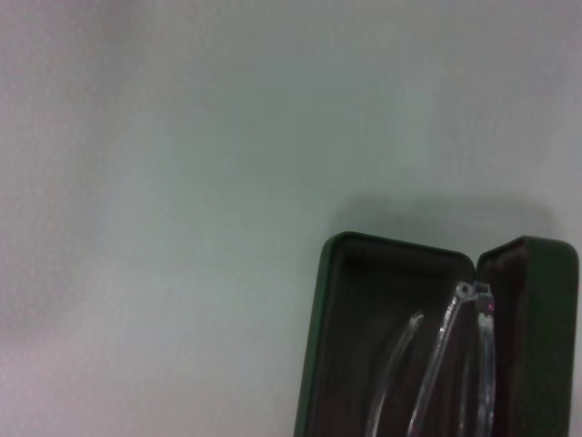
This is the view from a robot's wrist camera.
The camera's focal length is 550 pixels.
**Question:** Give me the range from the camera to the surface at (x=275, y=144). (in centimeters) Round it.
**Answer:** 25 cm

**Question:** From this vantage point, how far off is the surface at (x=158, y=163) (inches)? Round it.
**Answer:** 9 in

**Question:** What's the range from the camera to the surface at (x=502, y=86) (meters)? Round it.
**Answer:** 0.28 m

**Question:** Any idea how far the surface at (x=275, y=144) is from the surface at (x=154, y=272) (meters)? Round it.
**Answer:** 0.08 m

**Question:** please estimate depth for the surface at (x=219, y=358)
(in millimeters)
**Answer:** 230 mm

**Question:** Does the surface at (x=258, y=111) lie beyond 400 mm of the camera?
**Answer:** no

